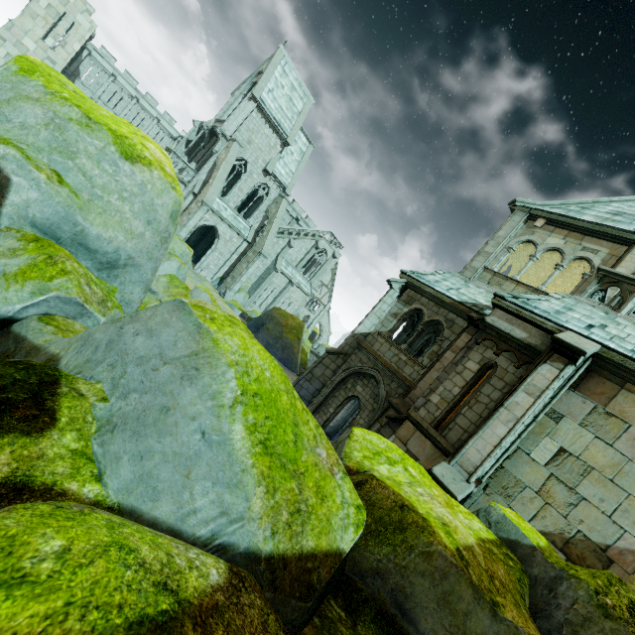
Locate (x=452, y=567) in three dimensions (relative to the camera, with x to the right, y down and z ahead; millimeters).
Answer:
(1076, 1983, 2523)

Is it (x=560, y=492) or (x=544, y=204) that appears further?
(x=544, y=204)

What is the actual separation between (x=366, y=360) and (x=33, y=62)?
12.3 metres

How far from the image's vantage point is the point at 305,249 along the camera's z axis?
39.7 metres

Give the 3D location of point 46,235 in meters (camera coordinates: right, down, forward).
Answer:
(-2.92, -0.88, 3.41)

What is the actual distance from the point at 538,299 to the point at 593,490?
15.9 ft

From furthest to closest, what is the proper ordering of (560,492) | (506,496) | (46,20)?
1. (46,20)
2. (506,496)
3. (560,492)

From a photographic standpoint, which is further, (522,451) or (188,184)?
(188,184)

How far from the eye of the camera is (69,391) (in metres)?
1.86

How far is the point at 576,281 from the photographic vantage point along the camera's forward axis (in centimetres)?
1773

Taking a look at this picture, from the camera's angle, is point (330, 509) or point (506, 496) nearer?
point (330, 509)

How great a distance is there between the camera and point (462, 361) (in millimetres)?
9352

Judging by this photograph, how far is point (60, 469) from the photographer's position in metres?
1.54

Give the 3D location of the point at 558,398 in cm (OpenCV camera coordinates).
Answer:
(573, 192, 755)

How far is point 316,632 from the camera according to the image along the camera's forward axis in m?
1.64

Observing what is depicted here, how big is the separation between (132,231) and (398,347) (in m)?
10.8

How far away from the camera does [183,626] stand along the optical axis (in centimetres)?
87

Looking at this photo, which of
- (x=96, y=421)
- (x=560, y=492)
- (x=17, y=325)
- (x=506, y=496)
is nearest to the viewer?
(x=96, y=421)

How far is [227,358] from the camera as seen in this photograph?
6.63ft

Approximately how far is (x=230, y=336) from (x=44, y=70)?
3964 millimetres

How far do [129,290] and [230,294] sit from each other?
2701 centimetres

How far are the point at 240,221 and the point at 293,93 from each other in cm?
1319

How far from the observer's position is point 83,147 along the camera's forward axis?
3473mm
